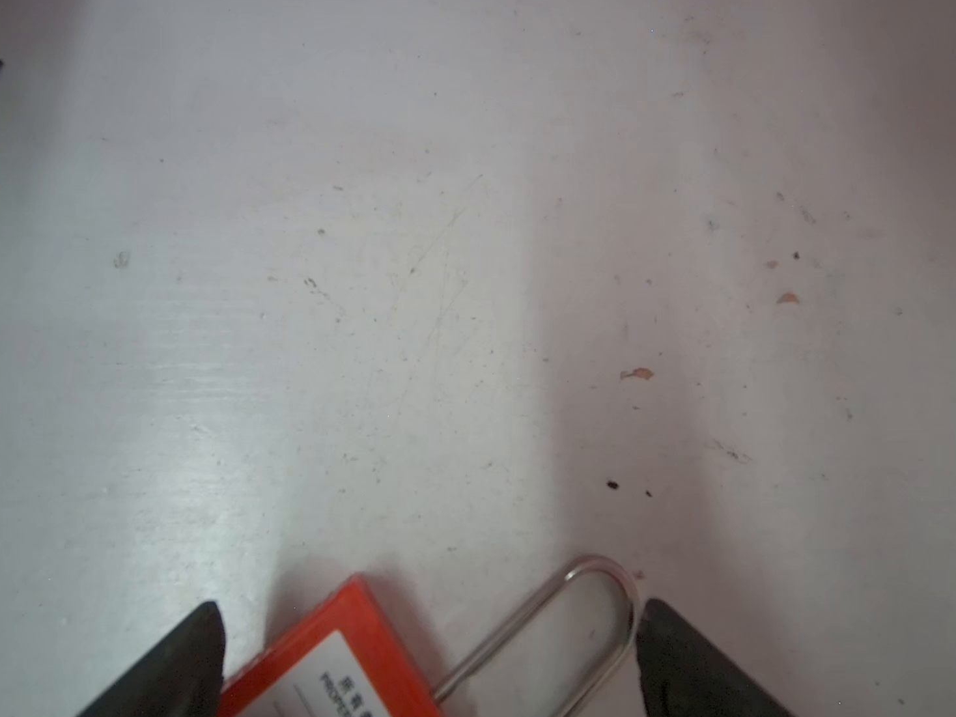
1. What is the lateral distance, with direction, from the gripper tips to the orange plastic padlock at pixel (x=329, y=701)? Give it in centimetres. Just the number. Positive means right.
-2.0
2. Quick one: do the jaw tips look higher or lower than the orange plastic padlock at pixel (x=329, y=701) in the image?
higher
